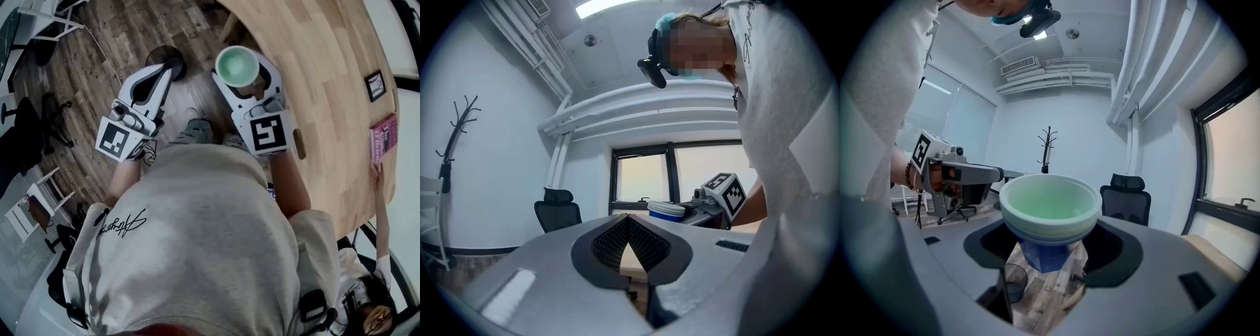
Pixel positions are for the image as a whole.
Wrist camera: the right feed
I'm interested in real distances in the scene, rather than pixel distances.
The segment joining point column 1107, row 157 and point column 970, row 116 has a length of 3.00 m.
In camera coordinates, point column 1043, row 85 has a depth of 1.96 m.
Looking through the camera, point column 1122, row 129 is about 1.58 m away.
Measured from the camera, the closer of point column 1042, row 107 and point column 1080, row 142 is point column 1080, row 142.
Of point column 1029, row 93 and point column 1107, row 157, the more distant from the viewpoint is point column 1029, row 93.
